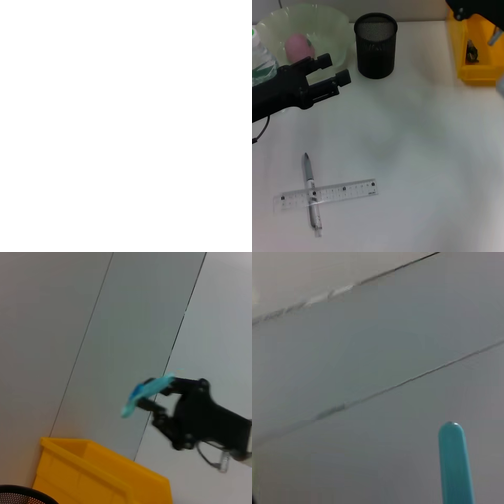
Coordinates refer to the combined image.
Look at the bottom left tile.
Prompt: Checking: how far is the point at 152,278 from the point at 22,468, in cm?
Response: 46.4 cm.

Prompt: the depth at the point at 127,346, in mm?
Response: 688 mm.

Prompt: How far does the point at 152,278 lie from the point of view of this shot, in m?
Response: 0.697 m.

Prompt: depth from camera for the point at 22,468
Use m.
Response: 0.510 m.

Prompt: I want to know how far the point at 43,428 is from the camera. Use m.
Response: 0.528 m.

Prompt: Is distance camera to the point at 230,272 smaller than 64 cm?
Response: No.

